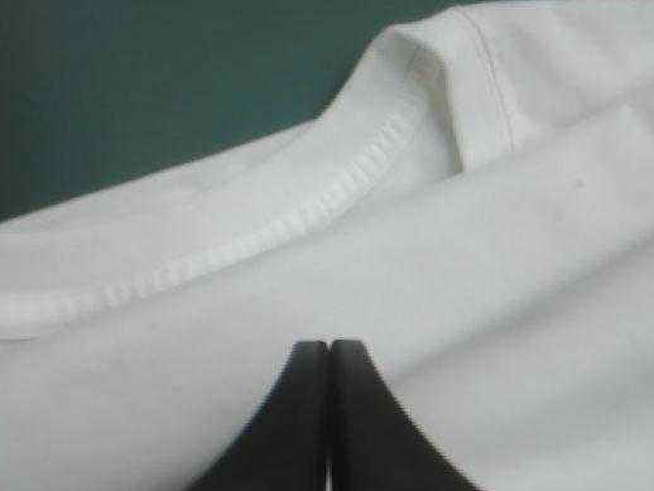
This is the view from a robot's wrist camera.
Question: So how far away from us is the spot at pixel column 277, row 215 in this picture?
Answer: 18.6 cm

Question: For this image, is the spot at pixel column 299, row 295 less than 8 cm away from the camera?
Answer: no

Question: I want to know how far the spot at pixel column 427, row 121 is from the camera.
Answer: 20.5 cm

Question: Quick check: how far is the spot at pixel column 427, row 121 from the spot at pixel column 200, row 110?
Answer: 7.3 cm

